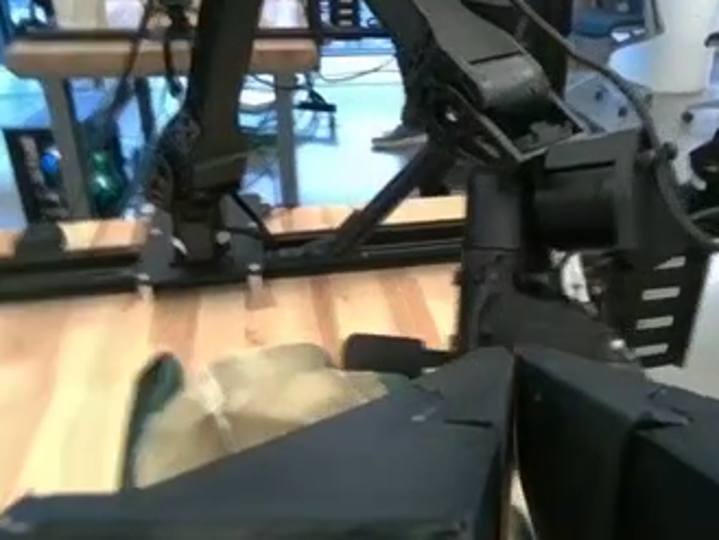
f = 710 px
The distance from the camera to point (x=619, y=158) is 15.0in.
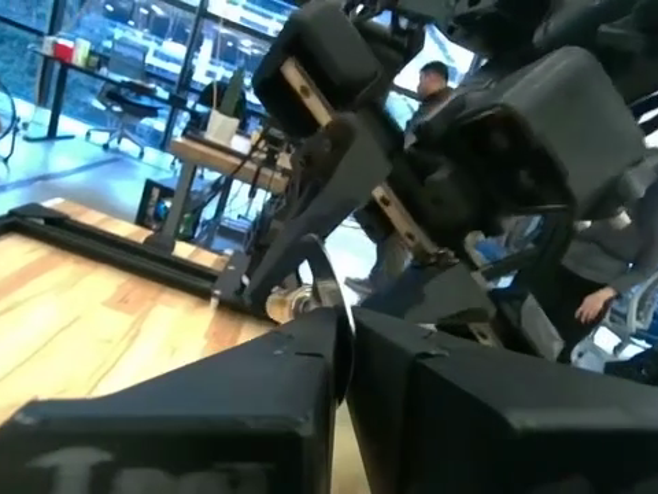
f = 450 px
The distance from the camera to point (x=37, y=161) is 134.0in.
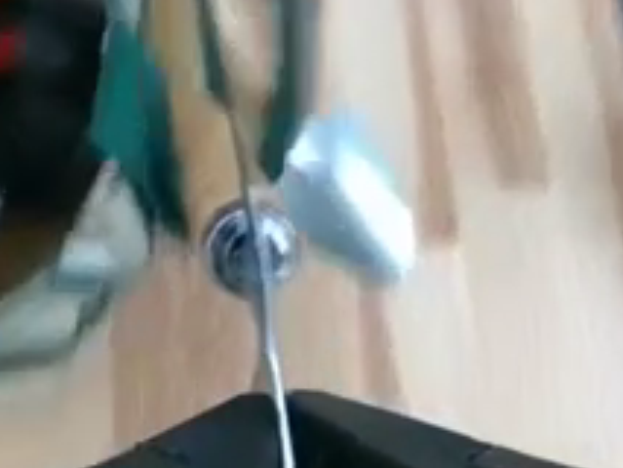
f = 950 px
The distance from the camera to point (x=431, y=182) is 15.0in.
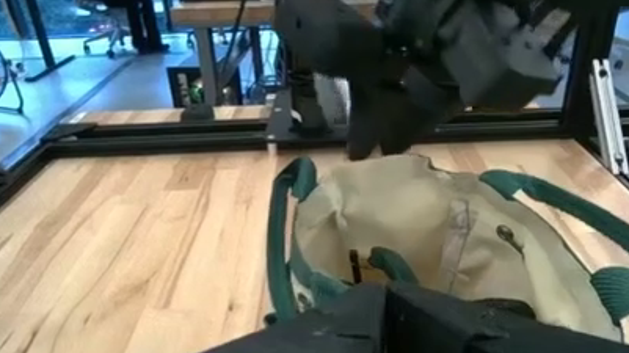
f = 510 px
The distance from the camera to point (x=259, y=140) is 27.9in.
